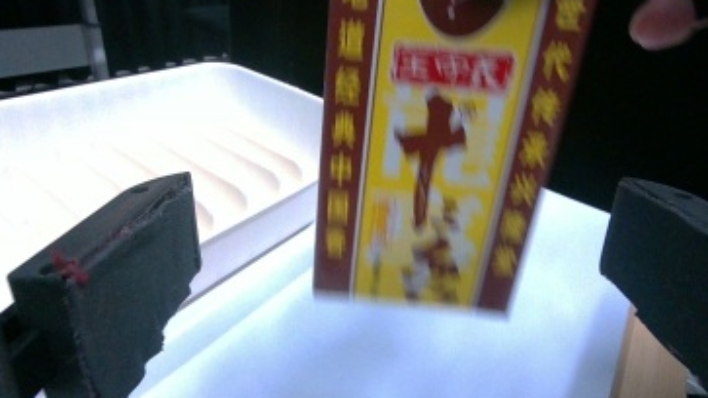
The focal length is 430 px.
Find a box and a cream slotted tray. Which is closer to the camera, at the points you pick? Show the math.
Box: pixel (453, 51), depth: about 9.8 cm
Cream slotted tray: pixel (49, 151), depth: about 27.1 cm
Compare the depths: 9.8 < 27.1
Closer: box
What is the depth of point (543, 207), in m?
0.404
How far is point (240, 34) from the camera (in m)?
1.480
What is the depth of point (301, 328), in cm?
25.3
